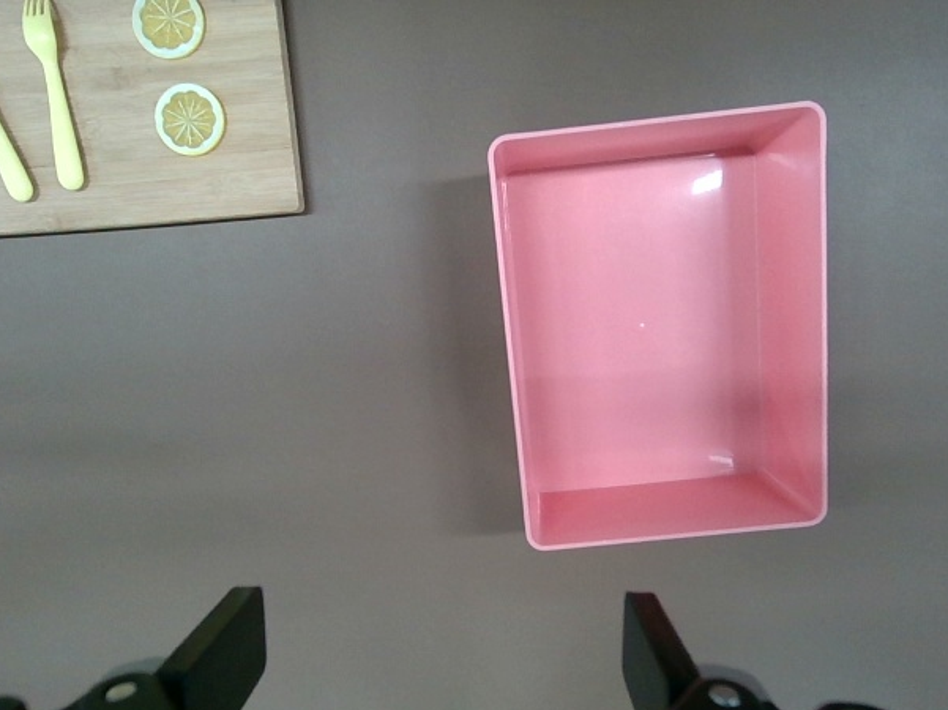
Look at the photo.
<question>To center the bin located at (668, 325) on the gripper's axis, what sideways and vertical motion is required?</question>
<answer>The gripper should go 17.5 centimetres right and 6.4 centimetres up.</answer>
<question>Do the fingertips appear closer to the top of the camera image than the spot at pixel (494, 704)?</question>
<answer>Yep.</answer>
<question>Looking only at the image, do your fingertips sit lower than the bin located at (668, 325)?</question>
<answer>Yep.</answer>
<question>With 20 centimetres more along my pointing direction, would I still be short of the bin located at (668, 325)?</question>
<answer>Yep.</answer>
